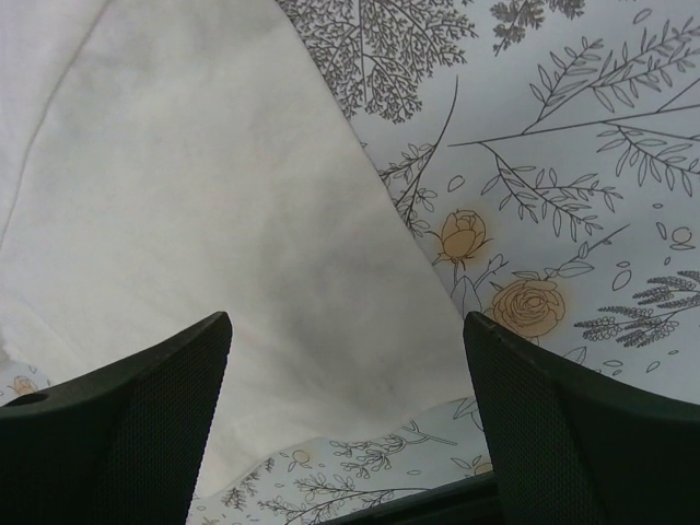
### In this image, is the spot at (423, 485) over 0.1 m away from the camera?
Yep

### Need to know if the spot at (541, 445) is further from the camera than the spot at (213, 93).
Nope

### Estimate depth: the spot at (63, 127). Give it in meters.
0.177

